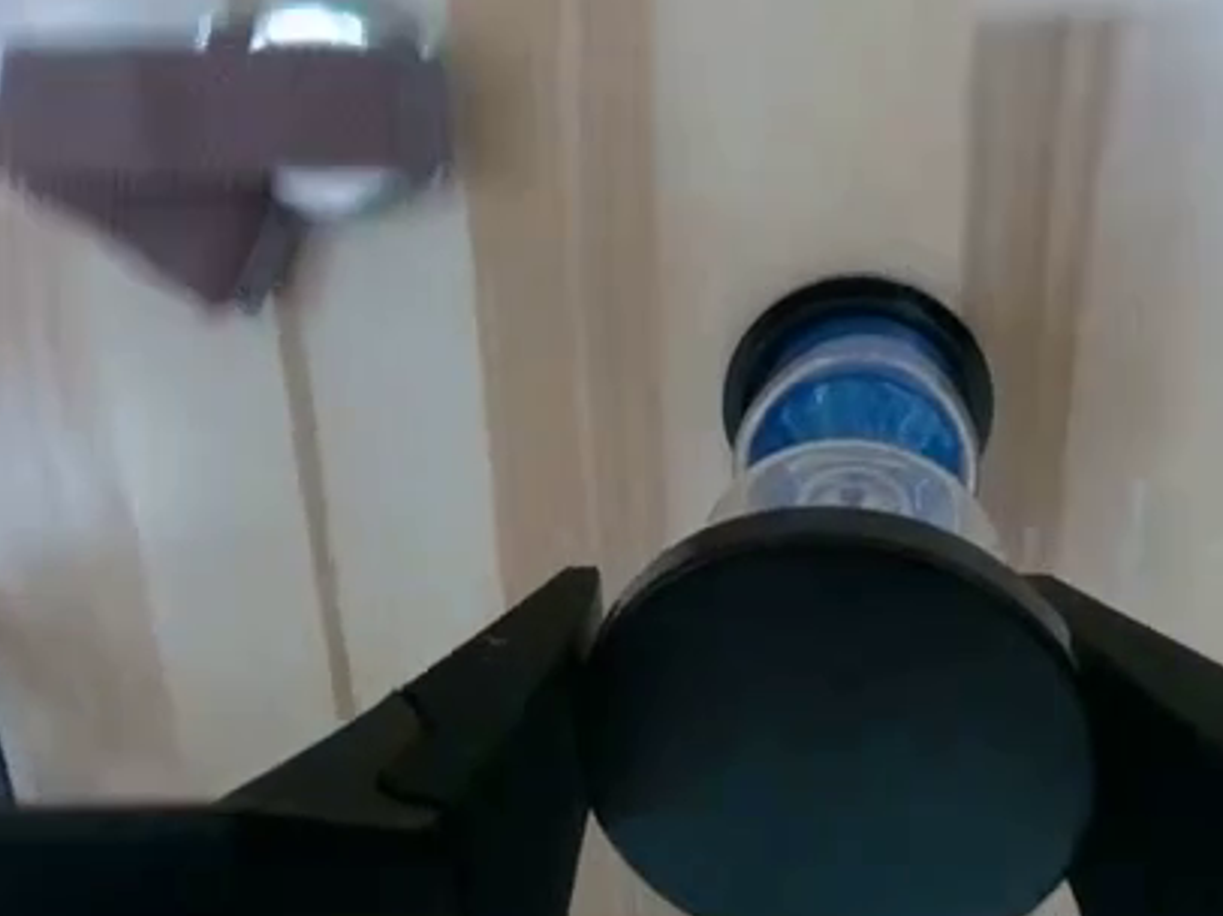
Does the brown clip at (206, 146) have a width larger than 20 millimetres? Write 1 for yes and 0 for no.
1
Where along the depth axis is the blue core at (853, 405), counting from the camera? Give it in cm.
13.9 centimetres, roughly.
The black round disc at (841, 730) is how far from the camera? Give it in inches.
Roughly 3.2 inches from the viewpoint.
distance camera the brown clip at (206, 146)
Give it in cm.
Its depth is about 16.3 centimetres.
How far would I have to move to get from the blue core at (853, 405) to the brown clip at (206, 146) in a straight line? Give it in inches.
~4.6 inches
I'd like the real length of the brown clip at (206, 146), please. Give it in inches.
I make the brown clip at (206, 146) about 3.0 inches.
